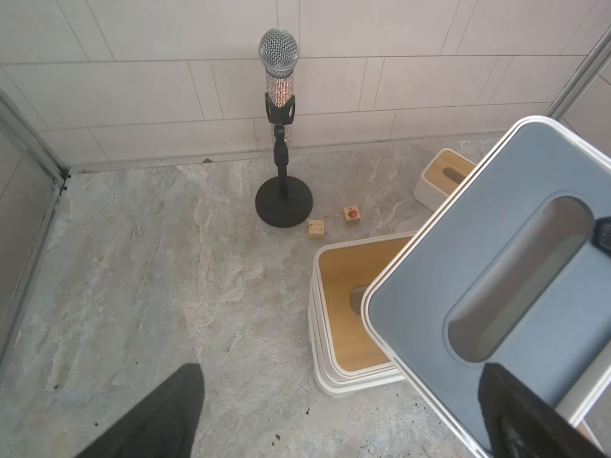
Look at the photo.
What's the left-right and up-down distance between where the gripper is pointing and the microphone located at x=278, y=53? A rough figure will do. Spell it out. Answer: Left by eight centimetres and up by seven centimetres.
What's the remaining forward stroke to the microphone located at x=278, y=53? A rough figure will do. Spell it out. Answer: Thirty-five centimetres.
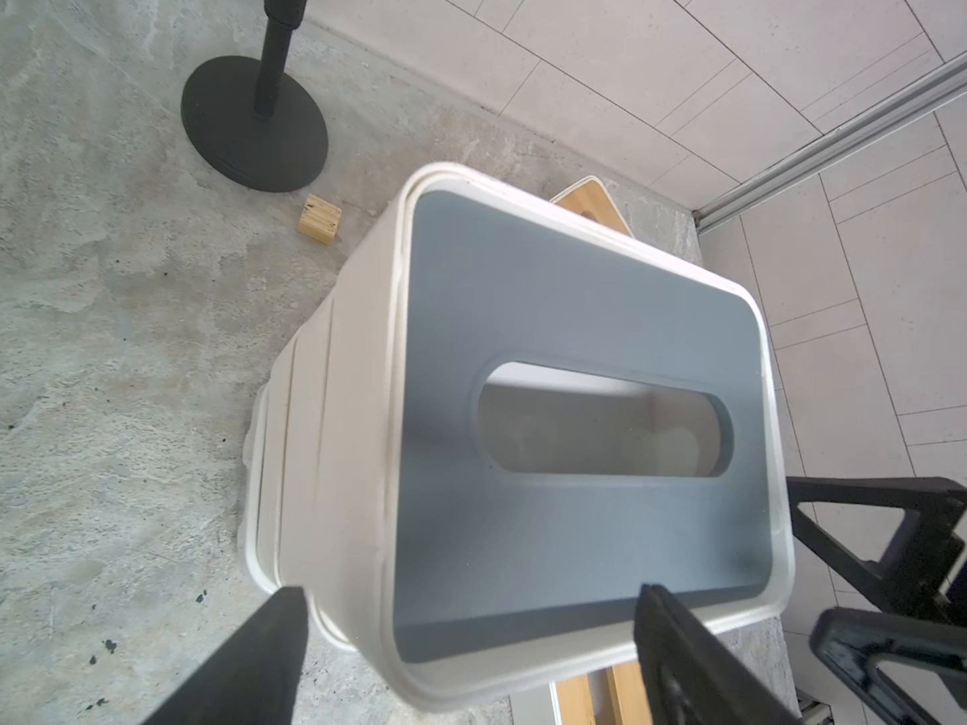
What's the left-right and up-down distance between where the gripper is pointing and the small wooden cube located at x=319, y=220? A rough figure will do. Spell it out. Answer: Left by thirteen centimetres and up by one centimetre.
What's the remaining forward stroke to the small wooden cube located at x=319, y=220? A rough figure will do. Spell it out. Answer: Thirty-two centimetres.
